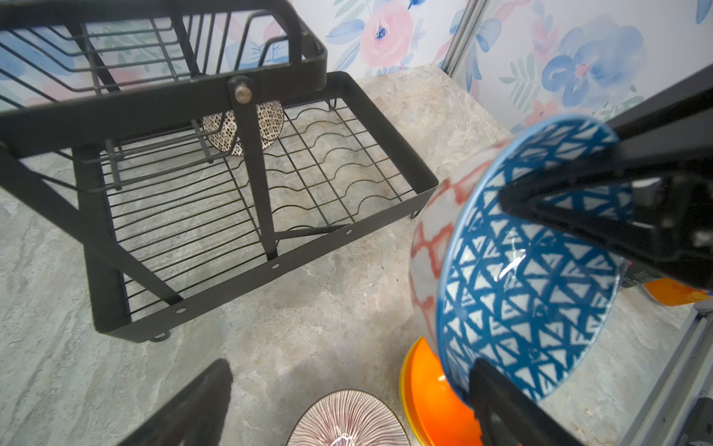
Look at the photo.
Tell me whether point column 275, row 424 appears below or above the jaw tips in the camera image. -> Point column 275, row 424 appears below the jaw tips in the camera image.
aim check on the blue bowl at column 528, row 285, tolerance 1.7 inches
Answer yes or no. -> no
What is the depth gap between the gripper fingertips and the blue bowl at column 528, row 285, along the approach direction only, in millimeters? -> 51 millimeters along the approach axis.
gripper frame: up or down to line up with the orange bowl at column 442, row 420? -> Move down.
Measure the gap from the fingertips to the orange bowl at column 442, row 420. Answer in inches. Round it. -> About 8 inches.
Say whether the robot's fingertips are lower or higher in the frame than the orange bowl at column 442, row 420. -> In the frame, the robot's fingertips appear higher than the orange bowl at column 442, row 420.
